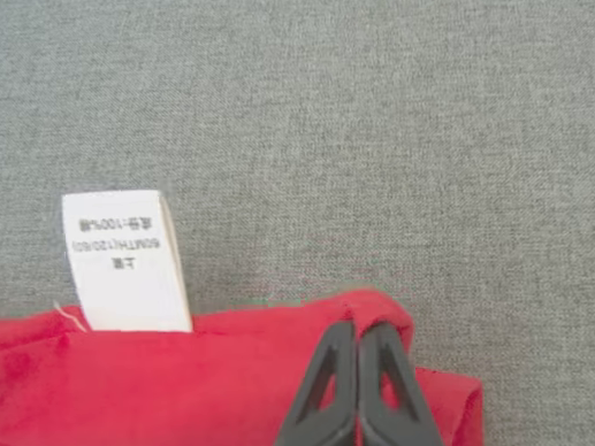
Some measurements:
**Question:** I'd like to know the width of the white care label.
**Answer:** Best guess: 2.4 centimetres.

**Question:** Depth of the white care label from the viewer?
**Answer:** Approximately 11.8 centimetres.

